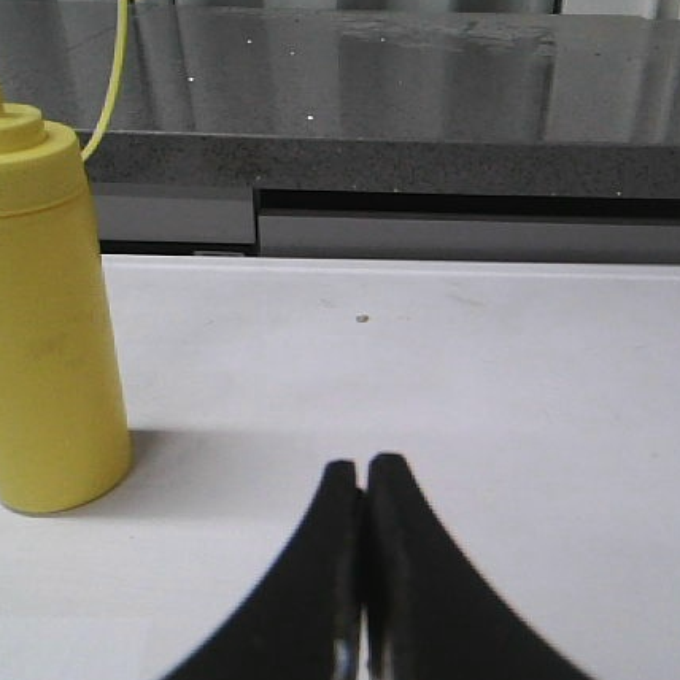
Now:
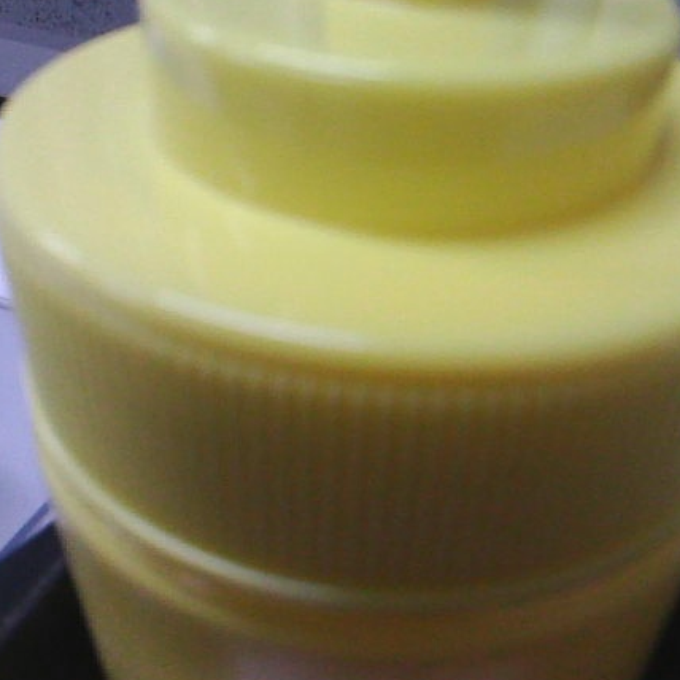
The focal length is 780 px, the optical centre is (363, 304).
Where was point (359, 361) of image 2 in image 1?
out of view
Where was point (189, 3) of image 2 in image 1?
out of view
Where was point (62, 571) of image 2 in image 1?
on the gripper
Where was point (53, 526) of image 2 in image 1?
on the gripper
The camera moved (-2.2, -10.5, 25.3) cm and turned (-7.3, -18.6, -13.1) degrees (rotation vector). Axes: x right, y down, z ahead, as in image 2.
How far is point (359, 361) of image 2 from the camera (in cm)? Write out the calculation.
In image 1: out of view, so can't triangulate
Depth ≈ 4.5 cm
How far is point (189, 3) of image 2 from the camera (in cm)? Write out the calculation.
In image 1: out of view, so can't triangulate
Depth ≈ 5.7 cm
